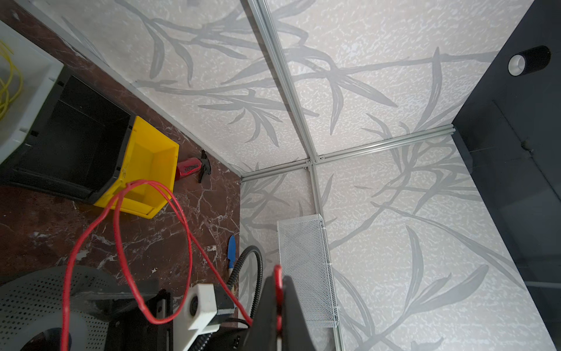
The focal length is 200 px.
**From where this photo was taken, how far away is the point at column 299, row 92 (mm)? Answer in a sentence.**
The point at column 299, row 92 sits 612 millimeters from the camera.

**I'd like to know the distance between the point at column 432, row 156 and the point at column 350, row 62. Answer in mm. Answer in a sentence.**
The straight-line distance between the point at column 432, row 156 and the point at column 350, row 62 is 554 millimeters.

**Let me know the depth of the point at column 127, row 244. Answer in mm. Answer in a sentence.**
In camera coordinates, the point at column 127, row 244 has a depth of 432 millimeters.

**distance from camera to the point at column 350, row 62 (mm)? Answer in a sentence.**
The estimated depth of the point at column 350, row 62 from the camera is 534 millimeters.

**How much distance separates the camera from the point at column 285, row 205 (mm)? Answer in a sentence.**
By my estimate, the point at column 285, row 205 is 945 millimeters from the camera.

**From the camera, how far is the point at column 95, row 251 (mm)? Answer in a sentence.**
From the viewpoint of this photo, the point at column 95, row 251 is 375 millimeters away.

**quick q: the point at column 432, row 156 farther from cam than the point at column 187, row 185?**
yes

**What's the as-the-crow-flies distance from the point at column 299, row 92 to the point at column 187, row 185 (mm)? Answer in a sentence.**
In the real scene, the point at column 299, row 92 and the point at column 187, row 185 are separated by 451 millimeters, point to point.

